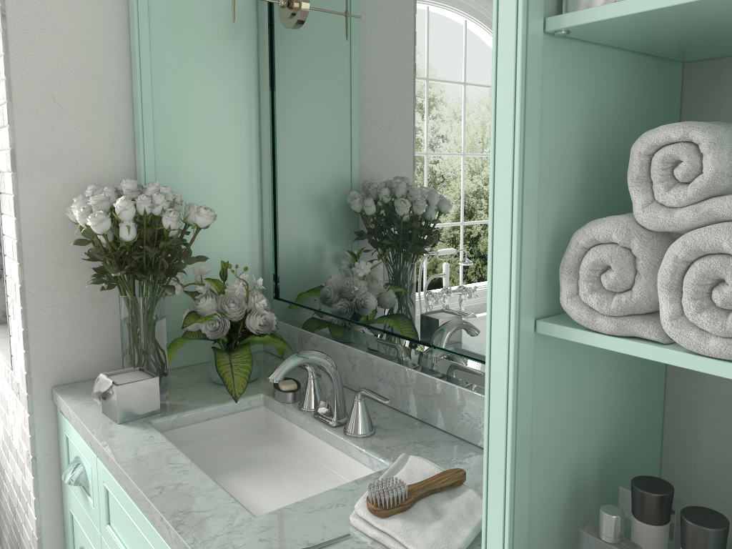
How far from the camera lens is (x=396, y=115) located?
1693mm

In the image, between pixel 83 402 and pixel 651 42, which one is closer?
pixel 651 42

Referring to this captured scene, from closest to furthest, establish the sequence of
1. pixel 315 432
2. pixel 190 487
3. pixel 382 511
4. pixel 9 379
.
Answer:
pixel 382 511
pixel 190 487
pixel 315 432
pixel 9 379

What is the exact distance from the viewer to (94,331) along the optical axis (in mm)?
2030

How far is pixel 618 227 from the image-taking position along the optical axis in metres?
0.79

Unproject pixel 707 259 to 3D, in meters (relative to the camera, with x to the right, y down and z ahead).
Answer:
(0.38, 0.01, 0.71)

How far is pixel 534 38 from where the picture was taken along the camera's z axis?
84 centimetres

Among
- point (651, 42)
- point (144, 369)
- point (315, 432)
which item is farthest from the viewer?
point (144, 369)

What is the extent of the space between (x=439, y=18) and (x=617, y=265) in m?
0.96

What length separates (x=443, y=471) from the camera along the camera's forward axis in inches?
51.0

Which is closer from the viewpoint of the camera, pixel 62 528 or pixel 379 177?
pixel 379 177

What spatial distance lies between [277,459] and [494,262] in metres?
1.07

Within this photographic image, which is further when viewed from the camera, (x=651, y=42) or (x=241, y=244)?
(x=241, y=244)

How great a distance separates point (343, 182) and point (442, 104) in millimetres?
459

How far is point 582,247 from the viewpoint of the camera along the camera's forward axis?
0.83 meters

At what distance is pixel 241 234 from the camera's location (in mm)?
2258

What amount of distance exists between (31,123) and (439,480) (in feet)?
5.02

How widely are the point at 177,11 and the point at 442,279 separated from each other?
48.8 inches

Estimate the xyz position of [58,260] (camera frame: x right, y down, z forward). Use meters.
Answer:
(-0.94, 0.04, 1.95)

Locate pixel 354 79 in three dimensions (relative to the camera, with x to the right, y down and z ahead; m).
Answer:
(-0.03, -0.48, 1.83)

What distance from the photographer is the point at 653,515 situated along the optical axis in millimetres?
900

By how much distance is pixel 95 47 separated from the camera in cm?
195

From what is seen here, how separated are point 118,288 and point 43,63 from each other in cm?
70
